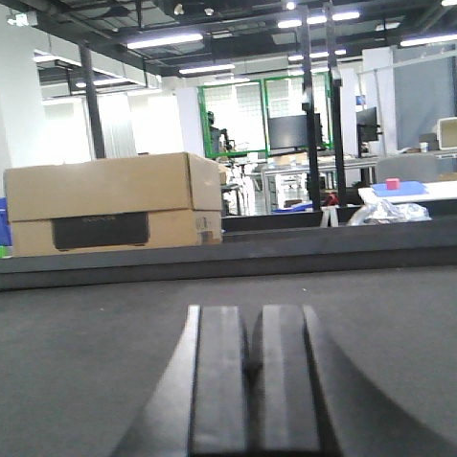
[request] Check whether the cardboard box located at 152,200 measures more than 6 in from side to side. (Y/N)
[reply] Y
